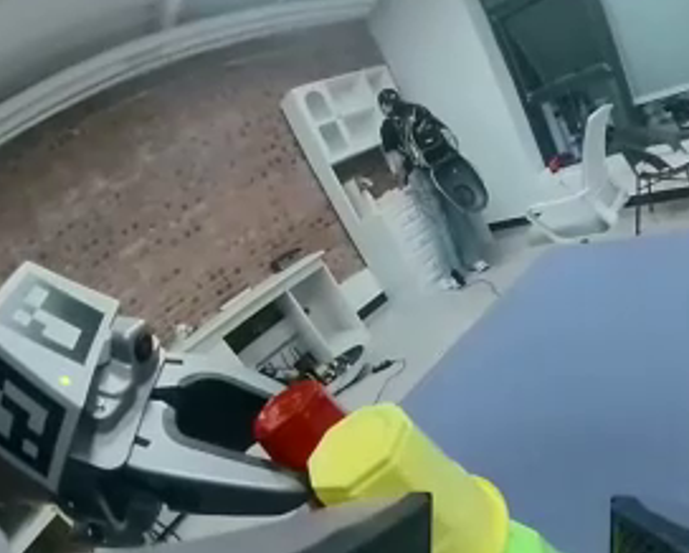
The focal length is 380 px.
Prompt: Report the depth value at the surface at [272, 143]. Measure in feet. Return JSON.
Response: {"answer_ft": 10.9}

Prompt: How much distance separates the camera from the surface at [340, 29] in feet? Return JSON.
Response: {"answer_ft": 11.8}

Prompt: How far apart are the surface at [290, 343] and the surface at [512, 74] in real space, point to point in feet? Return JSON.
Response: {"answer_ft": 9.6}

